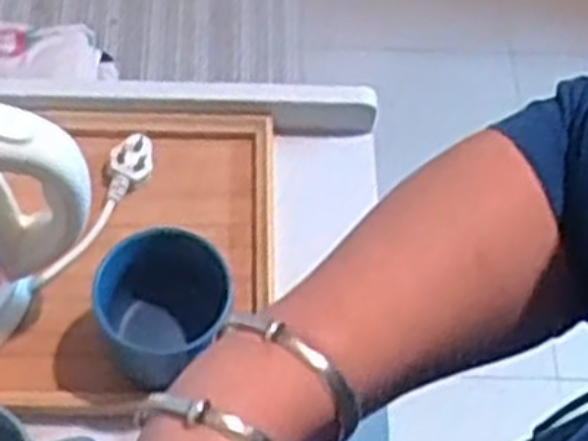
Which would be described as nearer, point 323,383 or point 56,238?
point 323,383

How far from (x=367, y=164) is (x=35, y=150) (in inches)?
11.60

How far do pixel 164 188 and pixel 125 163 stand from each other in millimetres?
32

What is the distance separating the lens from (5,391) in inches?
24.69

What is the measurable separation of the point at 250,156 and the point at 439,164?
301mm

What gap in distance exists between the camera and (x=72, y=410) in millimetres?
623

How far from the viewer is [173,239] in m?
0.606

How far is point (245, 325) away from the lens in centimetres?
36.1

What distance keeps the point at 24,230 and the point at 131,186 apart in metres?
0.113

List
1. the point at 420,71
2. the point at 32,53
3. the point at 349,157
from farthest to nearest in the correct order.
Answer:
the point at 420,71 > the point at 32,53 > the point at 349,157

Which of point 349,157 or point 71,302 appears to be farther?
point 349,157

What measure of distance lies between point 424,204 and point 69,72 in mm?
686

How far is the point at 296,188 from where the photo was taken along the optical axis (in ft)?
2.488

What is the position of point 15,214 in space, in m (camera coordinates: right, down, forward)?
(-0.163, -0.003, 0.600)

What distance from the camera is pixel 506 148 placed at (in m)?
0.408

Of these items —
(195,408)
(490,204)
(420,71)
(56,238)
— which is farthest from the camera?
(420,71)

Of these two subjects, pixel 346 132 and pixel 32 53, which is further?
pixel 32 53

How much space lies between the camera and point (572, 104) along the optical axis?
16.54 inches

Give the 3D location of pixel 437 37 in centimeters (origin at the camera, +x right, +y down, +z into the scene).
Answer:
(20.3, -25.9, 146.3)

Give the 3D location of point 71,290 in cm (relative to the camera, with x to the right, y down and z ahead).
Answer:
(-14.5, 4.6, 66.9)

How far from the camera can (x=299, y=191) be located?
2.493ft

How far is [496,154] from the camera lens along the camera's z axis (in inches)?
16.04

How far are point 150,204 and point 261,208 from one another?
0.252 ft
